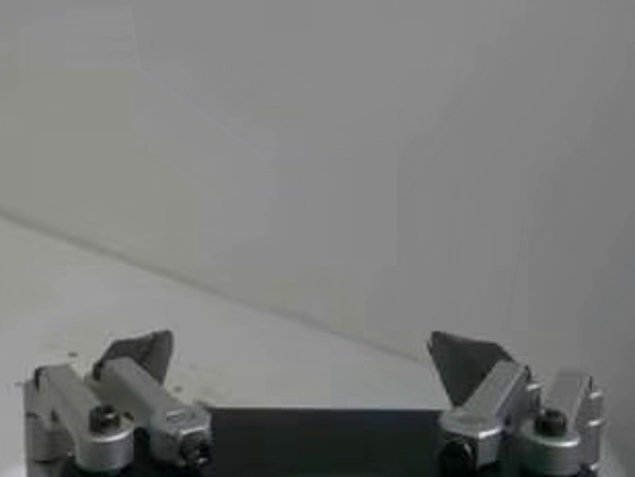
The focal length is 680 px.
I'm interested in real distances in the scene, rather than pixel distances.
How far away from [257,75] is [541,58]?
0.667ft

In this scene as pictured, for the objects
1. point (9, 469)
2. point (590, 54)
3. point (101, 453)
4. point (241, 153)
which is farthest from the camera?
point (241, 153)

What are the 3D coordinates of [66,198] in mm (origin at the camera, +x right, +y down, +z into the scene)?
(-209, -33, 552)

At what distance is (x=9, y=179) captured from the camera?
21.75 inches

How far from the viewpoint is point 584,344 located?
1.784ft

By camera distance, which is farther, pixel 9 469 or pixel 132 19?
pixel 132 19

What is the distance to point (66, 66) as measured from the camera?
1.703ft

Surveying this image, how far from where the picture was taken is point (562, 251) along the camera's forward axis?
0.523m

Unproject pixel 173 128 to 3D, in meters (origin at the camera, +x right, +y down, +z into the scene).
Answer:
(-0.113, -0.086, 0.524)

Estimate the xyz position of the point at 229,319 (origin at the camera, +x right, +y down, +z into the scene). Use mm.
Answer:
(-68, 61, 517)

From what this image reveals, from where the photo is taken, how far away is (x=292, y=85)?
1.654ft

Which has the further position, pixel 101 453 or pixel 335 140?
pixel 335 140

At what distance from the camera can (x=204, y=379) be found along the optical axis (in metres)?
0.428

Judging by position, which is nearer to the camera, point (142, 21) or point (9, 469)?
point (9, 469)

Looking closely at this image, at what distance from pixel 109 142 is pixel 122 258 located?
3.74 inches

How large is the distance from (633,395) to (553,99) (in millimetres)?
242

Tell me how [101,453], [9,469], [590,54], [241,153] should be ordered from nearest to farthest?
[101,453]
[9,469]
[590,54]
[241,153]

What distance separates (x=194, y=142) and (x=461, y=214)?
21.2 centimetres

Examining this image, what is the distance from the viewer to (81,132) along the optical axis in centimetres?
53.3

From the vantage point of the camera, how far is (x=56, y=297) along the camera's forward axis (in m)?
0.463

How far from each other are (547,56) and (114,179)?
13.45 inches

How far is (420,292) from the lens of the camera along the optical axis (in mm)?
545

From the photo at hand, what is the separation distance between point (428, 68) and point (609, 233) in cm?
18.0
